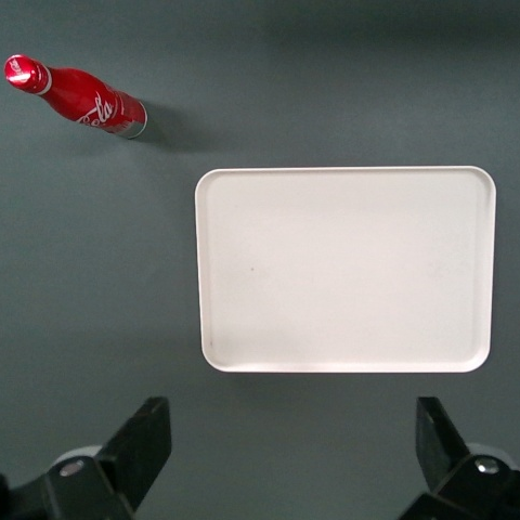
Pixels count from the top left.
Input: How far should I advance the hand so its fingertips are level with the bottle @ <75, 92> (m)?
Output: 0.268 m.
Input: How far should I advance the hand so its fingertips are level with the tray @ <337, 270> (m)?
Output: 0.389 m.
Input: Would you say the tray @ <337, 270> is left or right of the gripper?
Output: Right, no doubt.
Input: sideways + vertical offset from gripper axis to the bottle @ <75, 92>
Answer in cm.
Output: You'd move 22.3 cm left and 18.3 cm up.
